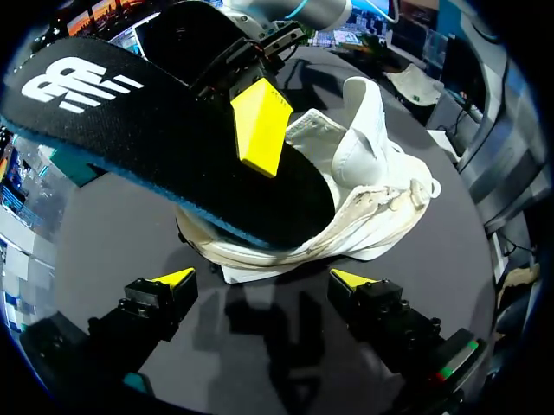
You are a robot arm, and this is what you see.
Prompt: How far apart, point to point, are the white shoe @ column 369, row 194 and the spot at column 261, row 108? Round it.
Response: 8cm.

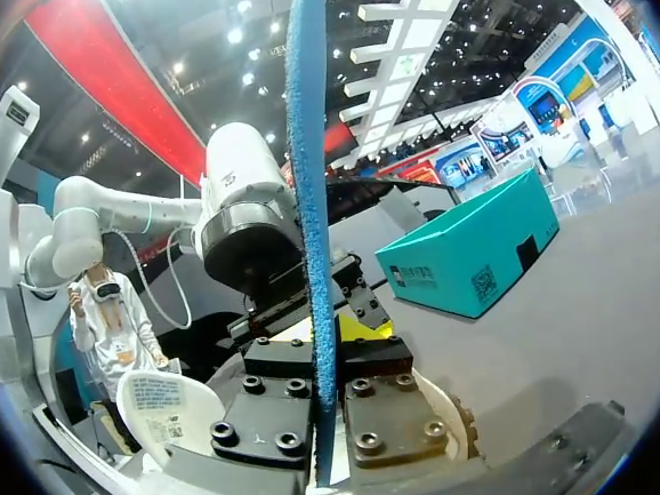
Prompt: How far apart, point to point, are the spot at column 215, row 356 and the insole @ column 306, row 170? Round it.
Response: 289cm.

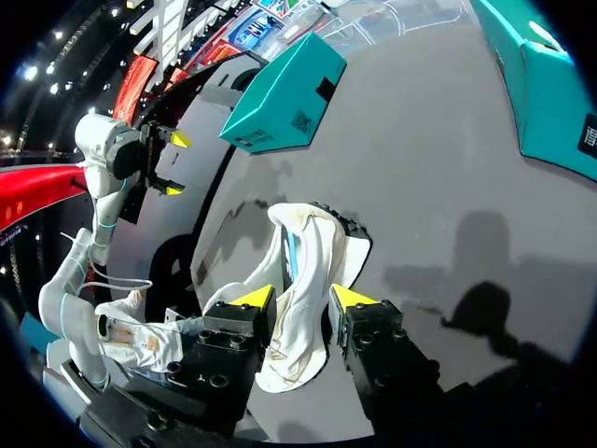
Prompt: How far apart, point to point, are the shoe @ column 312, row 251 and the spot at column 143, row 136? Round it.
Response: 35cm.

